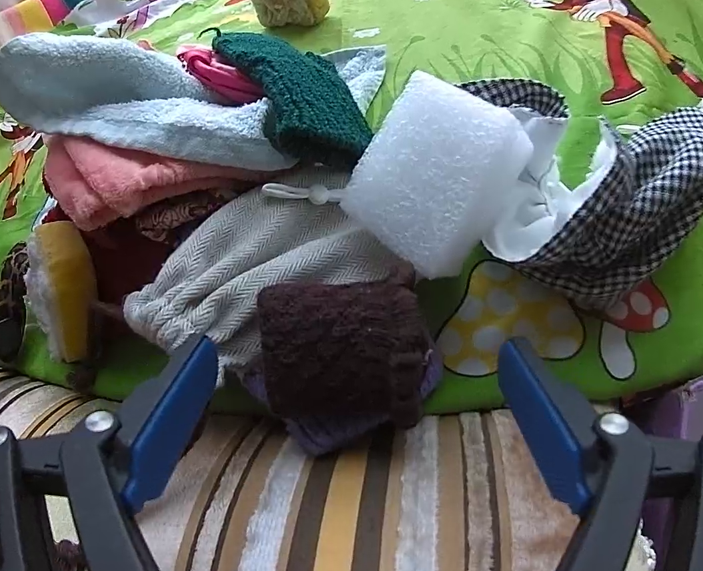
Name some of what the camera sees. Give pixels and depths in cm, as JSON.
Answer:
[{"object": "white foam block", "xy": [436, 175], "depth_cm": 12.4}, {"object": "dark brown knitted square", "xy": [343, 348], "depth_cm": 11.5}]

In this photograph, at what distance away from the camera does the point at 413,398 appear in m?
0.112

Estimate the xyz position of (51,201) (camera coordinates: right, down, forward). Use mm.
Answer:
(-254, -60, 273)

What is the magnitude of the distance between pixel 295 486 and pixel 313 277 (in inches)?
2.87

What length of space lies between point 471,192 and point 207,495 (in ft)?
0.436

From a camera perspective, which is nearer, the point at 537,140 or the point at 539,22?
the point at 537,140

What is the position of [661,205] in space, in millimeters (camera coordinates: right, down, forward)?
(112, -25, 115)

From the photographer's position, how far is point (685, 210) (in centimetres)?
11.6

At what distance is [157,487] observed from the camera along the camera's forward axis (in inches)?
2.71

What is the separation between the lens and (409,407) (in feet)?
0.374

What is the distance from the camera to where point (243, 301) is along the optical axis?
13.7 centimetres

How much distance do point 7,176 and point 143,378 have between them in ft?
1.099

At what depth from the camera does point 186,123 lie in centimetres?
14.3

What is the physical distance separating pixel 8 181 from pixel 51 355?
28.5 cm

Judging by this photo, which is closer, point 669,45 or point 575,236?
point 575,236

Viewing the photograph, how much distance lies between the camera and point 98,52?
0.436ft

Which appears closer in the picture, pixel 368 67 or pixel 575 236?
pixel 575 236

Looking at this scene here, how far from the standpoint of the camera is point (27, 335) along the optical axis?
0.685 ft
